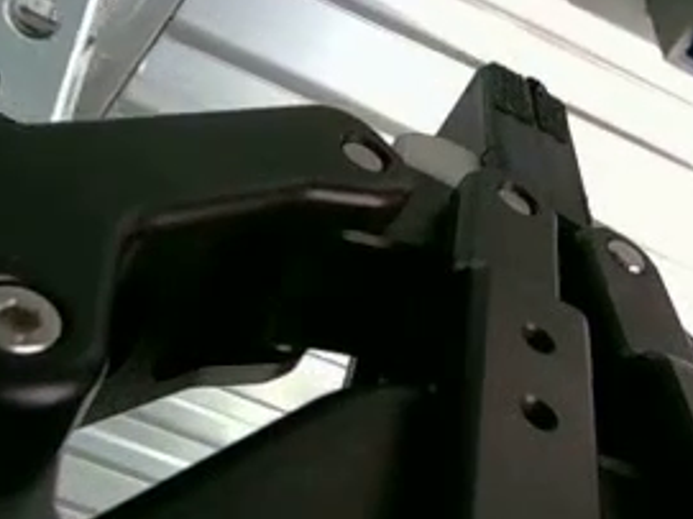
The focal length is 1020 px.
Q: distance camera the point at [568, 364]
Answer in m. Answer in a sentence.
A: In this image, the depth of the point at [568, 364] is roughly 0.093 meters.
Q: Say whether the point at [494, 170] sits closer to the lens than the point at [274, 90] does. Answer yes or no.
A: yes
Q: The point at [152, 16] to the point at [328, 67], how far in m? Answer in a sentence.
A: Measured in 3D, the distance from the point at [152, 16] to the point at [328, 67] is 0.093 meters.
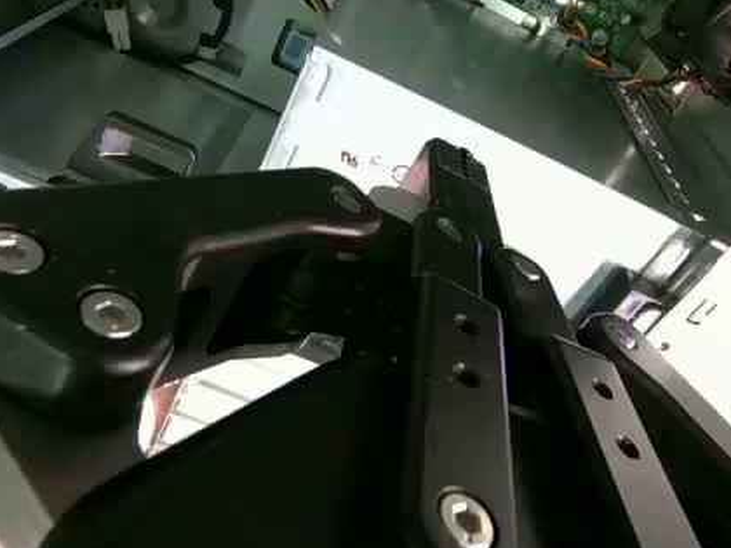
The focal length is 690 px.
Q: distance camera the point at [632, 447]
Answer in m. Answer in a sentence.
A: In this image, the depth of the point at [632, 447] is roughly 0.085 meters.
Q: Say whether the point at [545, 230] sits closer to the lens than the point at [51, 437] does. Answer yes or no.
A: no
Q: The point at [51, 437] to the point at [632, 447], how far in m? Answer in a sentence.
A: Measured in 3D, the distance from the point at [51, 437] to the point at [632, 447] is 0.067 meters.
